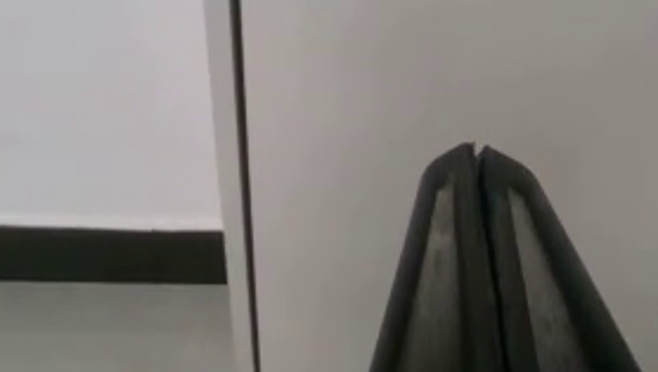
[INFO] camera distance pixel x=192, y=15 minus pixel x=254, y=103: 29.1 centimeters.
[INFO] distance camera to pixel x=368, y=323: 37.2 centimeters.
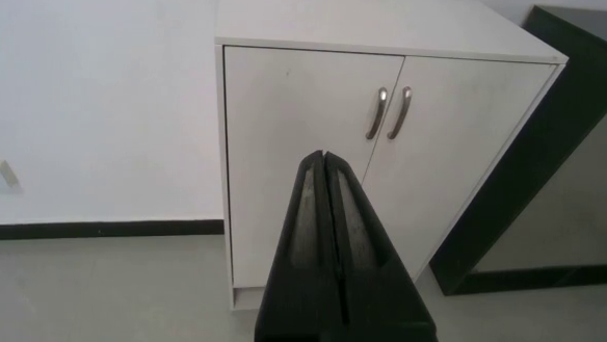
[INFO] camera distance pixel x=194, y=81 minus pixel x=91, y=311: -13.0 centimeters.
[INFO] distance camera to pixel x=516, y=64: 49.0 centimeters.
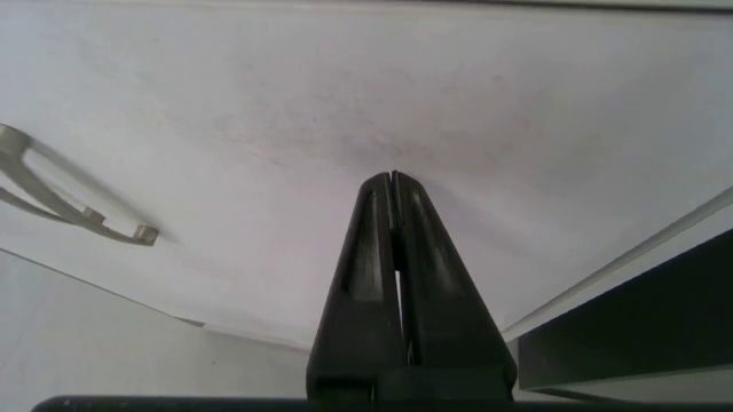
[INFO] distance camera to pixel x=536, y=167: 14.1 centimeters.
